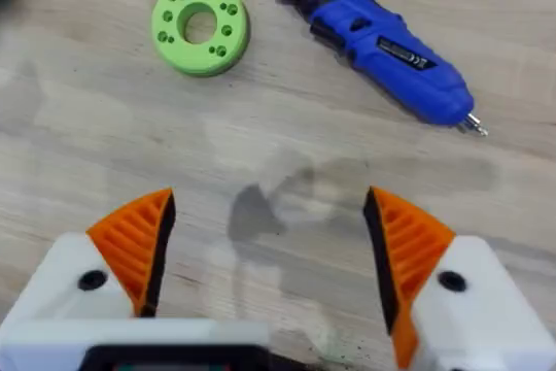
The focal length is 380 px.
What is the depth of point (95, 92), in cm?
37.7
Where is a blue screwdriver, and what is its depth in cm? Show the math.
Location: (355, 26)
Endpoints: (378, 82), (414, 36)
Span in pixels = √((414 − 378)² + (82 − 36)²) = 58 px
Real span ≈ 4.6 cm
Depth = focal length × real span ÷ span in pixels = 380 × 4.6 ÷ 58 = 30.1 cm
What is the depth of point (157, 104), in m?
0.371
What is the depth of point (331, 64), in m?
0.351
